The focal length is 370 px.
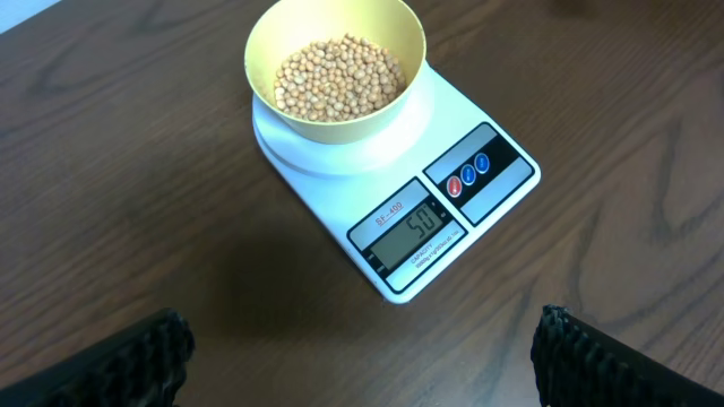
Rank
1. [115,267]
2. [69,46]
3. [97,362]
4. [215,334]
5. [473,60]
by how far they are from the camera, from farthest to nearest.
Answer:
[69,46] > [473,60] > [115,267] > [215,334] > [97,362]

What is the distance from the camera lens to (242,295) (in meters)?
0.262

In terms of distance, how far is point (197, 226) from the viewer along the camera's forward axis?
11.17 inches

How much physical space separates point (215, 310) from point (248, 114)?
167 millimetres

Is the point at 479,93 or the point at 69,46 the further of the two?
the point at 69,46

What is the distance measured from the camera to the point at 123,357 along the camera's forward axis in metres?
0.070

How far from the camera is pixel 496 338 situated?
0.244 meters

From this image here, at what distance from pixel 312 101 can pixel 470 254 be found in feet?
0.517

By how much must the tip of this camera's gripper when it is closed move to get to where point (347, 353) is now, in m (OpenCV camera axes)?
(-0.010, 0.066, 0.149)

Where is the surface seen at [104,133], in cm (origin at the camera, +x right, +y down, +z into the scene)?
(-23.0, -6.2, 32.2)

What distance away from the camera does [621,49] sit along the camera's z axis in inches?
13.15

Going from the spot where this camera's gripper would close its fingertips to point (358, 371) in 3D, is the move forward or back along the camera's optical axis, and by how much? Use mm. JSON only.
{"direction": "forward", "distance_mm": 145}

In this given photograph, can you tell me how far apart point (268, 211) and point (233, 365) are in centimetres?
11.1

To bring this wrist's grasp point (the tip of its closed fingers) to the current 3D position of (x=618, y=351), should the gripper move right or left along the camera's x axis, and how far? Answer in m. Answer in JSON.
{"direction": "right", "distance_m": 0.050}

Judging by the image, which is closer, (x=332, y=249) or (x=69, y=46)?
(x=332, y=249)

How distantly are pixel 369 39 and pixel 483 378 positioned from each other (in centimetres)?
25.7

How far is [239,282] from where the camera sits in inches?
10.46

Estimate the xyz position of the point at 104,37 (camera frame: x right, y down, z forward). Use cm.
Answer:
(-26.3, -16.9, 36.8)

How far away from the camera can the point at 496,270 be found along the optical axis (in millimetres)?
261

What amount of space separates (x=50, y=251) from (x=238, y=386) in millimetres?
185

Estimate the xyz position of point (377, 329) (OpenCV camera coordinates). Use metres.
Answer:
(0.008, 0.085, 0.249)

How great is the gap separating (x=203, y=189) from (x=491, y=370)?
9.89 inches

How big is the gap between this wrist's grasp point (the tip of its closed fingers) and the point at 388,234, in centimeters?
16.1

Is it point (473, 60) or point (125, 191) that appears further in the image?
point (473, 60)

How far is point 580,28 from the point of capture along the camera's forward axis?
34.6 cm

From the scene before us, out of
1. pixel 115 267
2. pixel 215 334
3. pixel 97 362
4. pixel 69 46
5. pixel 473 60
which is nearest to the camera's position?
pixel 97 362

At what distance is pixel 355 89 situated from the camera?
263mm
